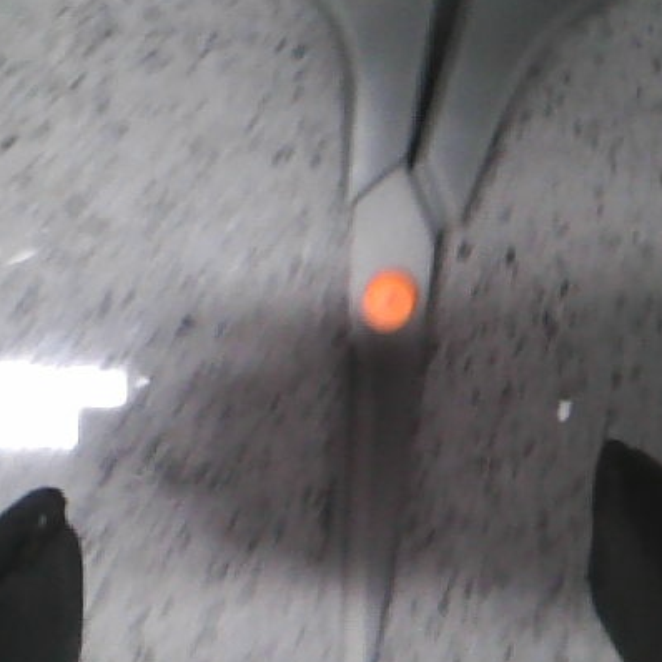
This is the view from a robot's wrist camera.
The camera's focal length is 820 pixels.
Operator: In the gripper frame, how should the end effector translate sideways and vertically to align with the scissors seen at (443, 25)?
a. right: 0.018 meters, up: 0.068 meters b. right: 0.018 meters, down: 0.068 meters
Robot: a.
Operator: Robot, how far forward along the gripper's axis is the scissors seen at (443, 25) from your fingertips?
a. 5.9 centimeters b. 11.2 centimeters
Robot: a.
